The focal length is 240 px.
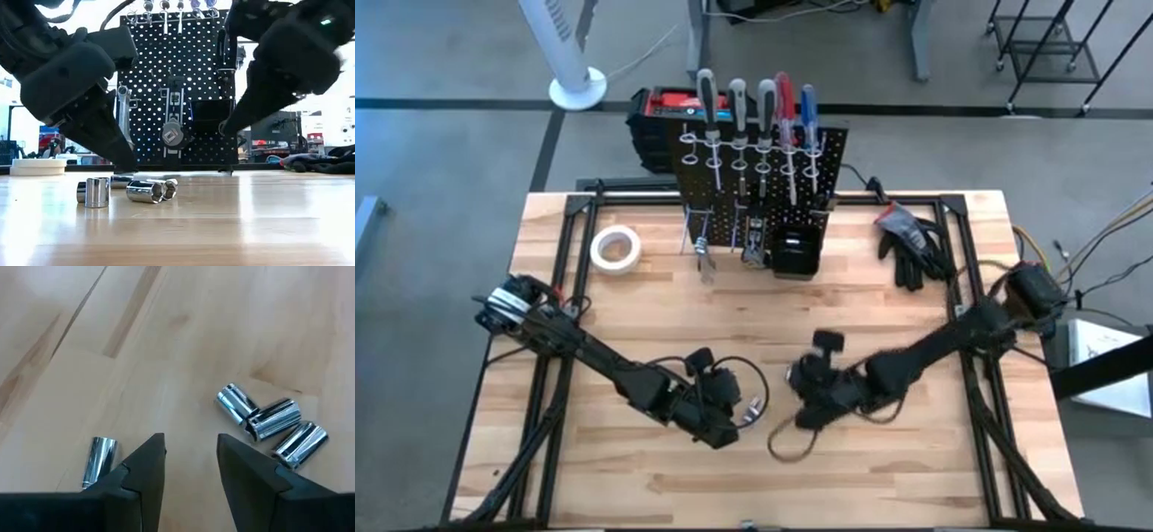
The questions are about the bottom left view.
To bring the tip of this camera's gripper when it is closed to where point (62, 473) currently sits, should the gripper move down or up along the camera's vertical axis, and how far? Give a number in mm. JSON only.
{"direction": "down", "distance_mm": 23}

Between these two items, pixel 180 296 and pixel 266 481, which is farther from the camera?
pixel 180 296

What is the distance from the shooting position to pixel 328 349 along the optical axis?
0.159m

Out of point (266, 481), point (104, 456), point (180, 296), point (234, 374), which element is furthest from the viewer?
point (180, 296)

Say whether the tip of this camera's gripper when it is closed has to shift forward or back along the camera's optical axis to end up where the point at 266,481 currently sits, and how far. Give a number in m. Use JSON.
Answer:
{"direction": "back", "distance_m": 0.046}

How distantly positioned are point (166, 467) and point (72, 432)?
61 mm

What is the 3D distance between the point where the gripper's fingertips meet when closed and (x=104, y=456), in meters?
0.055

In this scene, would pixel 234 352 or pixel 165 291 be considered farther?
pixel 165 291

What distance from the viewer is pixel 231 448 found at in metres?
0.087

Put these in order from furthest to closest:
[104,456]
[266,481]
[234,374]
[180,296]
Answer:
1. [180,296]
2. [234,374]
3. [104,456]
4. [266,481]

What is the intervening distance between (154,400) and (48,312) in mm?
111

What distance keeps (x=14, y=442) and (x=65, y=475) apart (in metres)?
0.040

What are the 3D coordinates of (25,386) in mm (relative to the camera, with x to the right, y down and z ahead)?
(-102, -9, 156)

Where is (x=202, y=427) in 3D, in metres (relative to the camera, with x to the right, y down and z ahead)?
(0.015, 0.017, 0.142)

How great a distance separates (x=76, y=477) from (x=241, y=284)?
0.176 m

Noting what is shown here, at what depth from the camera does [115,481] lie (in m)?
0.063

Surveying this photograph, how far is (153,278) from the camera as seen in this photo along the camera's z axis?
189 millimetres

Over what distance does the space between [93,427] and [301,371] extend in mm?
135

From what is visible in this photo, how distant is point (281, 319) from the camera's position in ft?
0.556

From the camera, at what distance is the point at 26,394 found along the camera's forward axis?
0.153m

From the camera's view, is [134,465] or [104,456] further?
[104,456]

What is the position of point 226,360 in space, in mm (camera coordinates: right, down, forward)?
(32, -25, 159)

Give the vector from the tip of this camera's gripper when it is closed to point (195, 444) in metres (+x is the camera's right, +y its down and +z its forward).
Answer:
(0.004, 0.006, 0.029)

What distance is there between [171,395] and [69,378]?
0.070 metres

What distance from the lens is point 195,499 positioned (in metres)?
0.127

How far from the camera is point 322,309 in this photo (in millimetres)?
172

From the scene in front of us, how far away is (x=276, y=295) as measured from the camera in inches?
7.01
